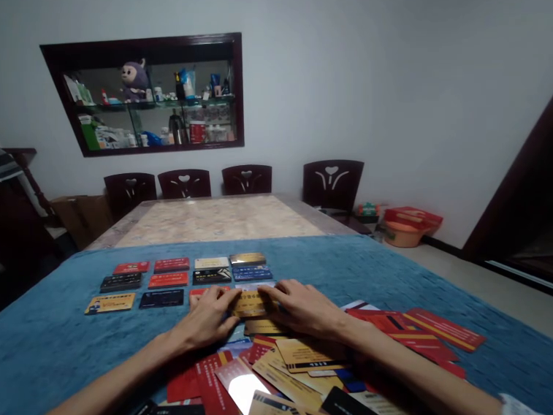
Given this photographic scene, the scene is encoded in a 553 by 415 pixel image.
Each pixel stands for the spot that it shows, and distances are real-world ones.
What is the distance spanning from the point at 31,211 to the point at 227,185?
5.190ft

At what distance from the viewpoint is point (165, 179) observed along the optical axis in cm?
175.5

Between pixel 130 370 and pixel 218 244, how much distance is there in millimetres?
499

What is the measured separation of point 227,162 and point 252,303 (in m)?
1.687

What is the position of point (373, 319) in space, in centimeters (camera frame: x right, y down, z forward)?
(15.5, 24.6, 41.0)

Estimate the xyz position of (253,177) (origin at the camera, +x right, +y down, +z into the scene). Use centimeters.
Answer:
(-20.0, -32.4, 195.8)

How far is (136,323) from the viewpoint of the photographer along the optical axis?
1.068 feet

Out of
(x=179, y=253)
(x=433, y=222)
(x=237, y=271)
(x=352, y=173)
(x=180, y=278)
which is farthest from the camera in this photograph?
(x=433, y=222)

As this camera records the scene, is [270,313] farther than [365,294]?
No

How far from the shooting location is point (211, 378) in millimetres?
250

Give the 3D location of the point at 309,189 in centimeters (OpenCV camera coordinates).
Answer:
(23.8, -18.1, 204.4)

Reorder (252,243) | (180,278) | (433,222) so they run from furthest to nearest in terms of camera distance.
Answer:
1. (433,222)
2. (252,243)
3. (180,278)

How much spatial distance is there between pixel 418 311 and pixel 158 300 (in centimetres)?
47.6

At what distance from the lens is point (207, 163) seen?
1839mm

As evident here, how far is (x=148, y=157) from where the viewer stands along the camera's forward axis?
1790 mm

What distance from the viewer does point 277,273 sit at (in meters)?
0.537

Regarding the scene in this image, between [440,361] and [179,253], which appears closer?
[440,361]

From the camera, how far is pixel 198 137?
1829 millimetres

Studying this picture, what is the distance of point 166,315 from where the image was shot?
1.172 feet

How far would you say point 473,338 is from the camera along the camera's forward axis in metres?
0.403

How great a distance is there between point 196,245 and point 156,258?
0.442 feet

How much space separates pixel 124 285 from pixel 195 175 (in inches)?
61.22

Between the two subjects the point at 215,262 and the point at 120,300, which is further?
the point at 215,262
